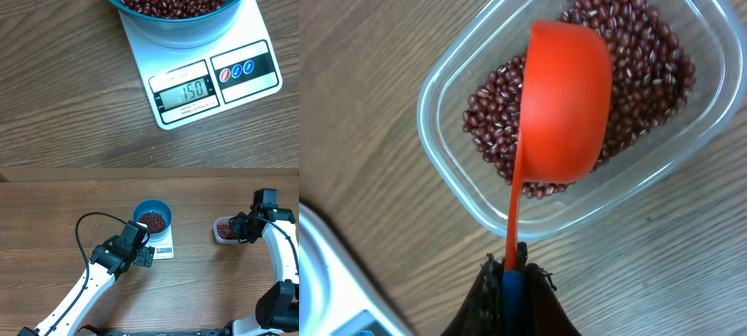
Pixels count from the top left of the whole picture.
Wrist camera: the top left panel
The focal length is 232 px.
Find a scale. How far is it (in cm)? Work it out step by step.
Position in the image: (253, 33)
Edges: (139, 72), (266, 30)
Apparent span = √((266 - 139)² + (72 - 30)²) = 134 px
Actual span ≈ 15.1 cm
Distance from the camera = focal length · actual span / apparent span = 232 · 15.1 / 134 = 26.1 cm
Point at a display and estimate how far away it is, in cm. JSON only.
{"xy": [187, 91], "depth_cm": 26.1}
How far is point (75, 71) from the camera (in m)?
0.280
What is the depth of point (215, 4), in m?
0.234
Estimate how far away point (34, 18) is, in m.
0.283
